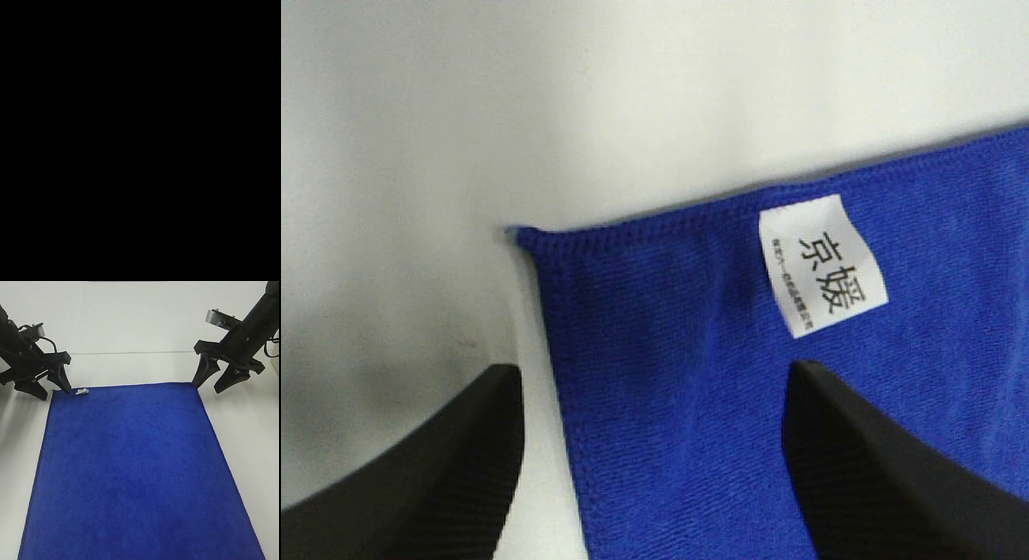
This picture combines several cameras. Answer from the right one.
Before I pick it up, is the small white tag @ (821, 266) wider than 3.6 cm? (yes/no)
no
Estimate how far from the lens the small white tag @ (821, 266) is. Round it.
6 in
